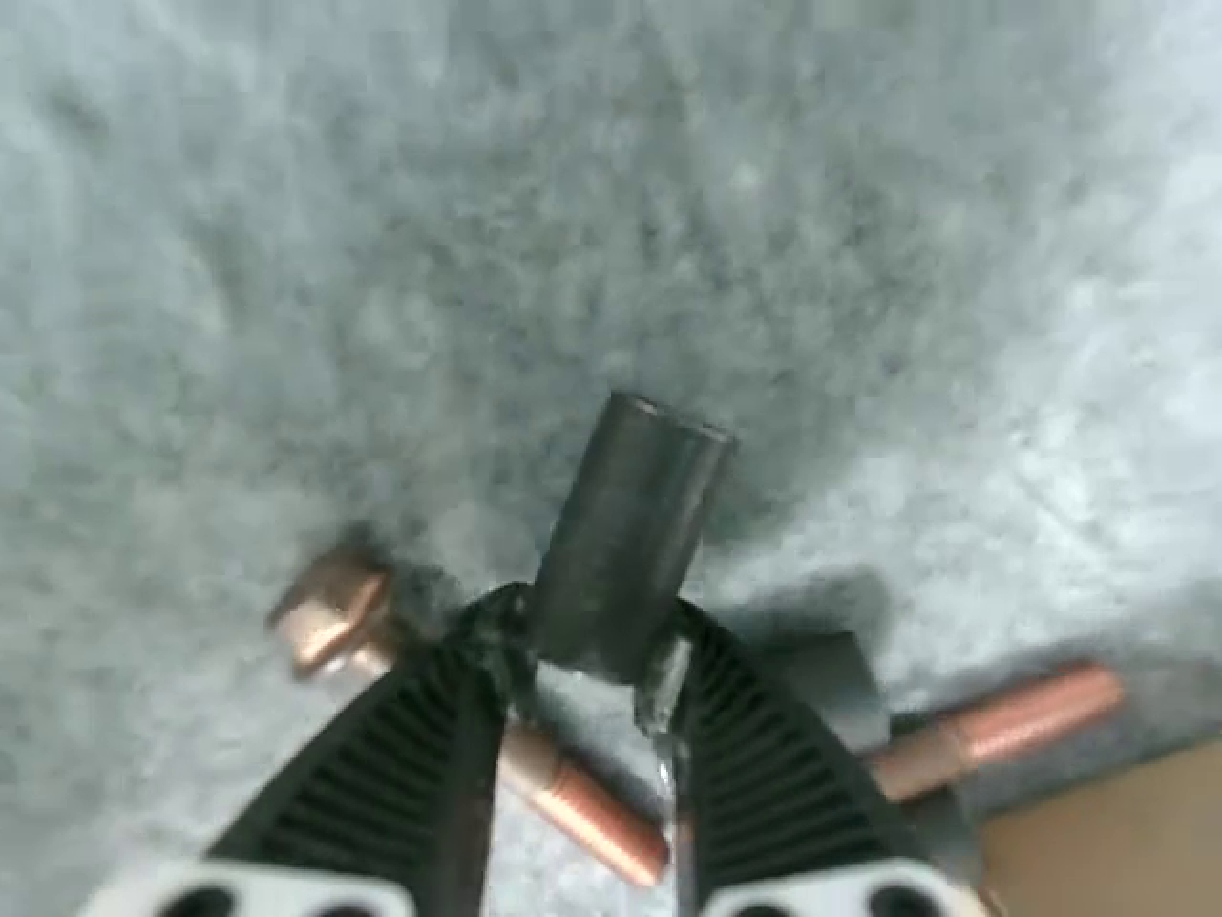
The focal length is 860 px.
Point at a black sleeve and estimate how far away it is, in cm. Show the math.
Location: (627, 528)
Edge pixels: (575, 669), (675, 411)
Apparent size = √((675 − 575)² + (669 − 411)²) = 277 px
Actual size ≈ 3.6 cm
Depth = focal length × actual size / apparent size = 860 × 3.6 / 277 = 11.2 cm
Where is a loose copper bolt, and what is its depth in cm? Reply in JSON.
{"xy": [340, 612], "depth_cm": 11.3}
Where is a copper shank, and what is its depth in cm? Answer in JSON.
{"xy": [1003, 725], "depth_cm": 13.8}
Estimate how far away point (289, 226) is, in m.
0.110
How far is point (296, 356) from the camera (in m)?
0.115
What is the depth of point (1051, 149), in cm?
11.8
